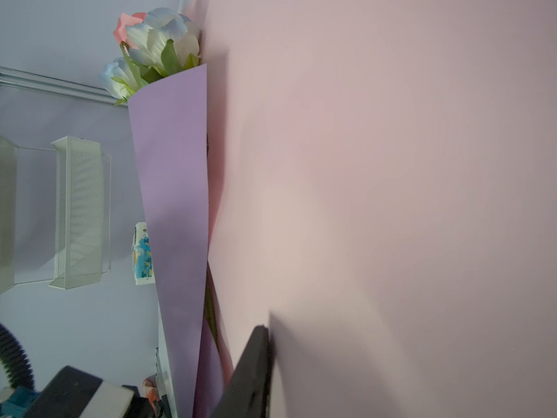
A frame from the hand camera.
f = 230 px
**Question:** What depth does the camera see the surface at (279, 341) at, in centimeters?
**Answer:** 8.3 cm

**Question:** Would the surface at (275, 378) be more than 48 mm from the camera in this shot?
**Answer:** yes

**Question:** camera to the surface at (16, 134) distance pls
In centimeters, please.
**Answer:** 60.4 cm

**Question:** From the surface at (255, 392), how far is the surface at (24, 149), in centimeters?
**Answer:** 84.8 cm

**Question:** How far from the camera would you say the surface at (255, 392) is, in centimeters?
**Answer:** 6.7 cm

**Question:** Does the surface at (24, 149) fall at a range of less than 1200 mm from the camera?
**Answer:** yes

